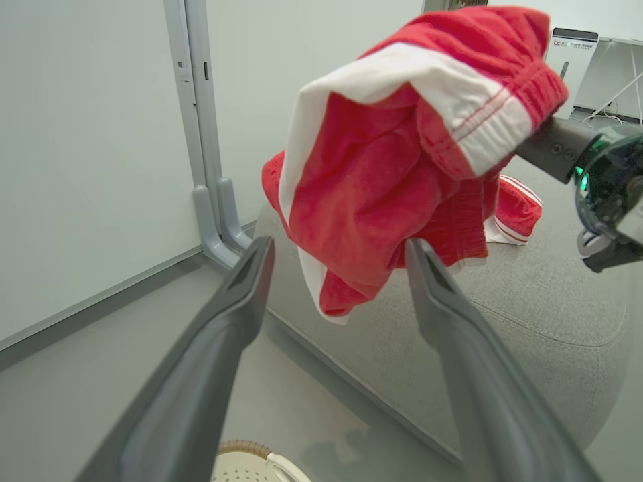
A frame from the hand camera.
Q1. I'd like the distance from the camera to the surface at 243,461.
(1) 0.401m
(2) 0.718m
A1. (1)

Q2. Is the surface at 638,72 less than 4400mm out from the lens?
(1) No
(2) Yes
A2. (2)

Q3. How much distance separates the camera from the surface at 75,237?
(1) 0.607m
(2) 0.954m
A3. (1)

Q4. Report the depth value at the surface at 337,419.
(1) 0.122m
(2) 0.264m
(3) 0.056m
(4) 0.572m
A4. (4)

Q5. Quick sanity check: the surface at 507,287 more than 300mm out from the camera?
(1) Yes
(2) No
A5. (1)

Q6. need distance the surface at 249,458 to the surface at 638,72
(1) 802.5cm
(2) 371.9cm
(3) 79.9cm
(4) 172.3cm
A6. (2)

